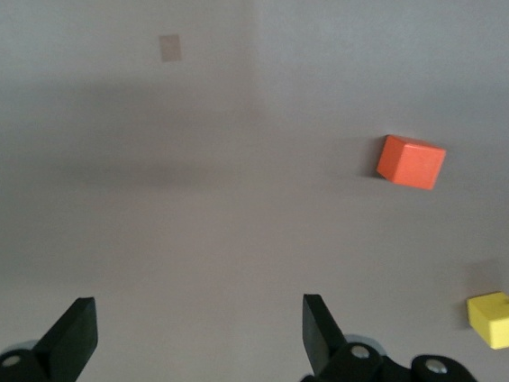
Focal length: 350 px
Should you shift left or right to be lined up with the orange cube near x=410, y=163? right
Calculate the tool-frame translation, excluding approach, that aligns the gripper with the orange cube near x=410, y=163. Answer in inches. 8.8 to the right, 1.9 up
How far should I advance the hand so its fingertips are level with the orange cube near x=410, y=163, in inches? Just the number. 9.3
